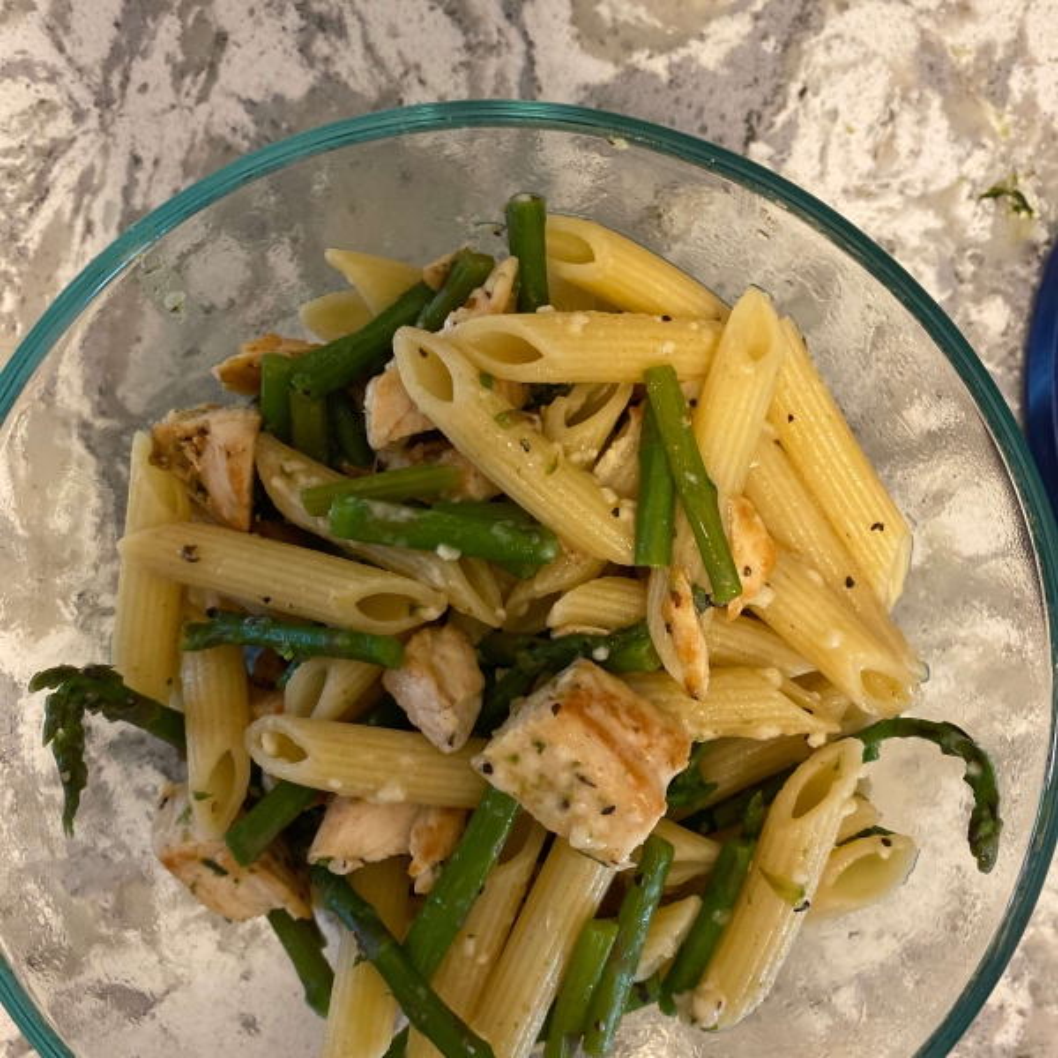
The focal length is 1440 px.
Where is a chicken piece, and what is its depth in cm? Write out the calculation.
Position in the image: (588, 760)
Edges: (512, 715), (665, 808)
Span in the image = sqrt((665 - 512)^2 + (808 - 715)^2) = 179 px
True span ≈ 2.8 cm
Distance = focal length * true span / span in the image = 1440 * 2.8 / 179 = 22.5 cm
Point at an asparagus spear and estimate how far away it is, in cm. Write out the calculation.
Position in the image: (692, 482)
Edges: (656, 367), (730, 600)
Span in the image = sqrt((730 - 656)^2 + (600 - 367)^2) = 244 px
True span ≈ 3.8 cm
Distance = focal length * true span / span in the image = 1440 * 3.8 / 244 = 22.4 cm
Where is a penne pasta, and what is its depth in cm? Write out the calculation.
Position in the image: (284, 575)
Edges: (122, 540), (439, 614)
Span in the image = sqrt((439 - 122)^2 + (614 - 540)^2) = 326 px
True span ≈ 5.2 cm
Distance = focal length * true span / span in the image = 1440 * 5.2 / 326 = 23.0 cm
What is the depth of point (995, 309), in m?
0.297
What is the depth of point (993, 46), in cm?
29.3
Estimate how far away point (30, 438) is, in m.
0.256
